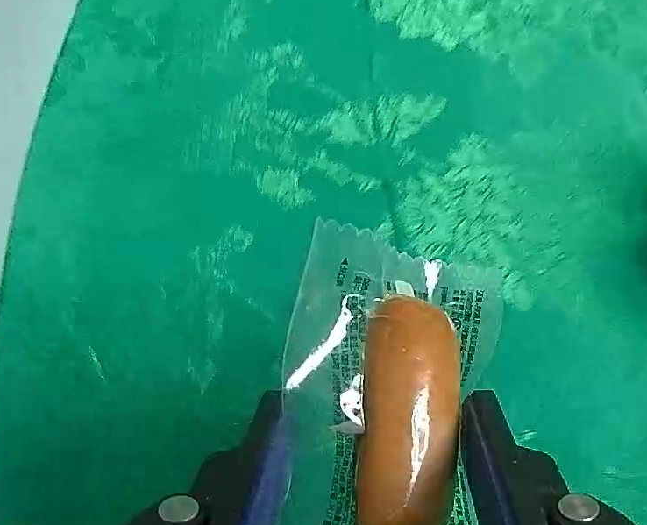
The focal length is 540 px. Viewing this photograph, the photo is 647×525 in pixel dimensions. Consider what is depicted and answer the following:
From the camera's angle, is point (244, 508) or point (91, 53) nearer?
point (244, 508)

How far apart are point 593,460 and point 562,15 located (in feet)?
1.210

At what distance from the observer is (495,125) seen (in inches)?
11.73

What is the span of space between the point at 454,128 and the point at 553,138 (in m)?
0.068

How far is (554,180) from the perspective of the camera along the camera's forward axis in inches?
11.12

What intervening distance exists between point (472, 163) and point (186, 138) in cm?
14.9

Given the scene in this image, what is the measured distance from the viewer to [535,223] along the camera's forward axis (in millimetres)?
263

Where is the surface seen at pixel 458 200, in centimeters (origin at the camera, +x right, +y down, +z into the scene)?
(6.6, -3.1, 26.1)

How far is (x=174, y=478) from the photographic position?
0.175 meters

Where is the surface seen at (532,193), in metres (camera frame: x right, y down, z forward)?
(0.112, -0.038, 0.274)

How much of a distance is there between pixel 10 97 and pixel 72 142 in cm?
4.2

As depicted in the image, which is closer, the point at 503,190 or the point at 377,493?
the point at 377,493

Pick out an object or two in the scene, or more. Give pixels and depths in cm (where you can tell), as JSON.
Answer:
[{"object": "clear wrapper", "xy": [405, 438]}, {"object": "green cloth", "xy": [370, 88], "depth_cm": 29.6}]

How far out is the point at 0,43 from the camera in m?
0.187

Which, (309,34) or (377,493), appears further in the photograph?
(309,34)

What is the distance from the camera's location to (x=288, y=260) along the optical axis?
0.748ft

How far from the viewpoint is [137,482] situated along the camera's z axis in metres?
0.171

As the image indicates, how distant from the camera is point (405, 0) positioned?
356 millimetres
